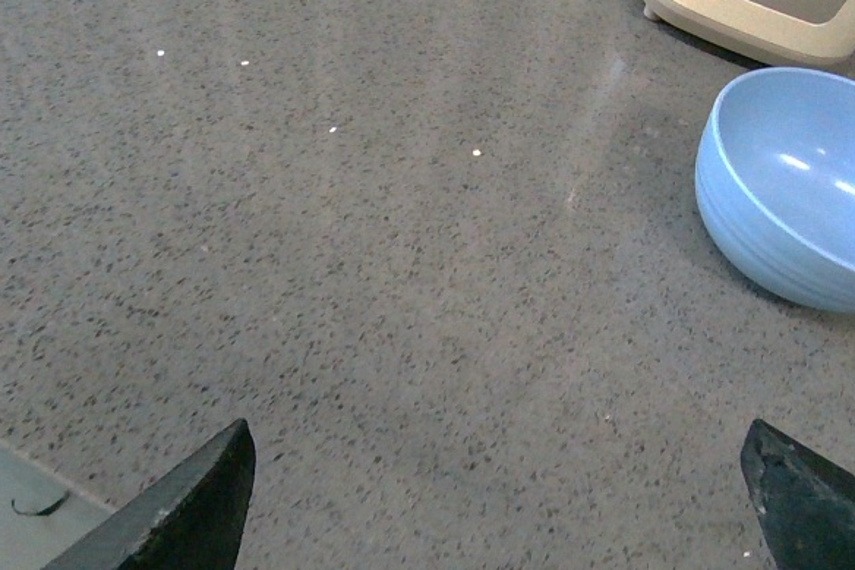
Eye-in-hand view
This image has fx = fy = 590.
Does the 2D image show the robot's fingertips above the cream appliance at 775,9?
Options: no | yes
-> no
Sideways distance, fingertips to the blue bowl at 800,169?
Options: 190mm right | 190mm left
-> 190mm right
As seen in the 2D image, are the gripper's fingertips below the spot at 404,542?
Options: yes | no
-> no
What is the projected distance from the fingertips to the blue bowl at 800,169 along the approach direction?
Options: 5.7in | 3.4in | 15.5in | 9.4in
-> 9.4in
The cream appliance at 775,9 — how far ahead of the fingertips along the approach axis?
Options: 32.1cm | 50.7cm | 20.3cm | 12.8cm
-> 32.1cm
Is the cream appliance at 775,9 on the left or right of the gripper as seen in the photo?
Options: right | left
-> right
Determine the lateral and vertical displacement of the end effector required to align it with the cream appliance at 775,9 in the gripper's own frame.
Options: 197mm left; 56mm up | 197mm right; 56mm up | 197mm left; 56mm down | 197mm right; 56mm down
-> 197mm right; 56mm up
